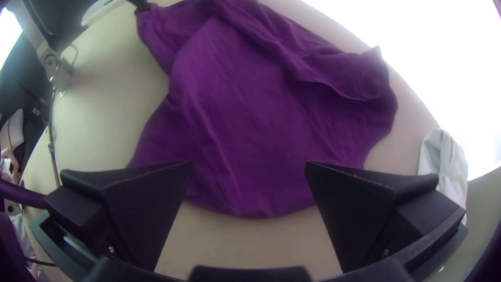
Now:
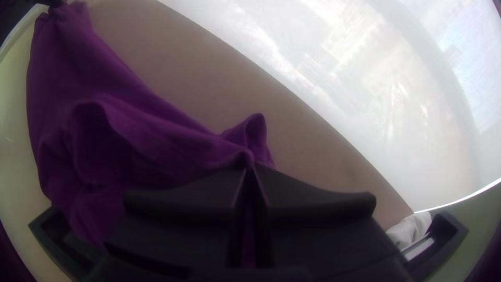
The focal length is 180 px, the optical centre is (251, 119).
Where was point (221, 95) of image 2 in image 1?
[349, 48]
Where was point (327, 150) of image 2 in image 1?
[397, 81]
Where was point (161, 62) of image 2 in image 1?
[315, 28]
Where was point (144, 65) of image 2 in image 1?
[306, 27]
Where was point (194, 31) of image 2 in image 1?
[324, 17]
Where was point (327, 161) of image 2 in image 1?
[398, 86]
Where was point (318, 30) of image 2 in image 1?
[383, 26]
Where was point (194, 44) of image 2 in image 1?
[327, 23]
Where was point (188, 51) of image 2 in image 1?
[326, 26]
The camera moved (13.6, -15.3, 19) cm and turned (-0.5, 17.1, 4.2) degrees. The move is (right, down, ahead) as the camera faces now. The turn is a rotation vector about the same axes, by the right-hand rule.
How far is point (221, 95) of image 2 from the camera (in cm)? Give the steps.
Same point in image 1: (349, 48)
Lens distortion: too large to triangulate
Estimated depth ≈ 20.2 cm
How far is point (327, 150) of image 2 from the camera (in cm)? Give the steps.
Same point in image 1: (397, 81)
Lens distortion: too large to triangulate
Estimated depth ≈ 21.0 cm
